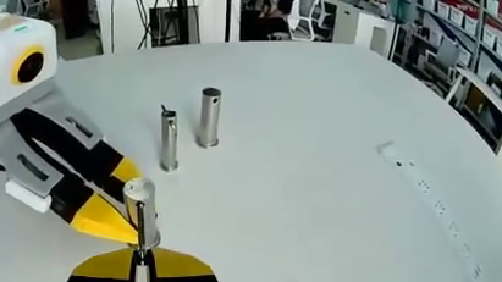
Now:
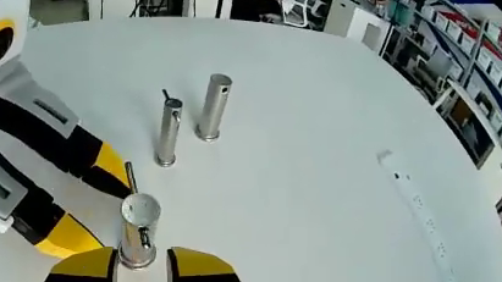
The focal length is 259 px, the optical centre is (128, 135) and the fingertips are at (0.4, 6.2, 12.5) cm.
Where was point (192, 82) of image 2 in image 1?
[193, 100]
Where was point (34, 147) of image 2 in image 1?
[66, 158]
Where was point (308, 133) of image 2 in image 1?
[304, 133]
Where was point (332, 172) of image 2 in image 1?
[330, 165]
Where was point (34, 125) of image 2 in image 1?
[66, 138]
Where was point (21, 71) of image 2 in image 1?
[55, 92]
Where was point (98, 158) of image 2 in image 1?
[117, 168]
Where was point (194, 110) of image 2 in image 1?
[194, 123]
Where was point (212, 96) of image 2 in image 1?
[206, 108]
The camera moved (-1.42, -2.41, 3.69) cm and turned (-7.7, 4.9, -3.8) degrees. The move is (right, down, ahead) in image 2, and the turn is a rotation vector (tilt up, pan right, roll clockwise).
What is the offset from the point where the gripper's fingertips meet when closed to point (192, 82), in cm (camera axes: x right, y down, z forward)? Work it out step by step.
In image 1: (193, 100)
Lens distortion: small
With the camera's turn undone = (193, 100) rotated by (7.7, -4.9, 3.8) degrees = (175, 68)
Disparity in x = 175 - 192 = -17 px
Pixels from centre = 175 - 128 = 47 px
Depth = (focal length · move right - pixels from centre · move ahead) / disparity = (259 · (-1.42) - 47 · 3.69) / (-17) = (-367.78 - 173.43) / (-17) = -541.21 / (-17) = 31.8 cm
Right of the camera ≈ 8.2 cm
Down from the camera ≈ -6.7 cm
Offset = (right, down, depth) - fingertips = (8.2, -6.7, 31.8) - (0.4, 6.2, 12.5) = (7.8, -12.9, 19.3) cm
Between the fingers? no
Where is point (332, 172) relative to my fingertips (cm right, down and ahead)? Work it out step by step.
In image 1: (330, 165)
Lens distortion: too large to triangulate
Estimated depth ≈ 21.3 cm
Right of the camera ≈ 22.1 cm
Down from the camera ≈ 4.1 cm
Offset = (right, down, depth) - fingertips = (22.1, 4.1, 21.3) - (0.4, 6.2, 12.5) = (21.7, -2.1, 8.8) cm
Between the fingers? no
